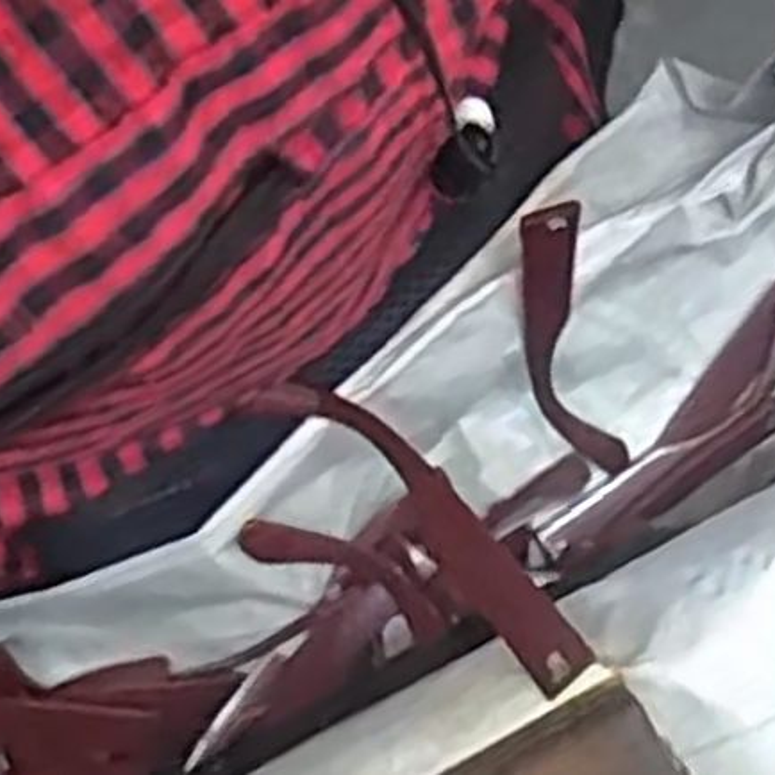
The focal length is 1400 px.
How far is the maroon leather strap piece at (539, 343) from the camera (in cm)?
49.2
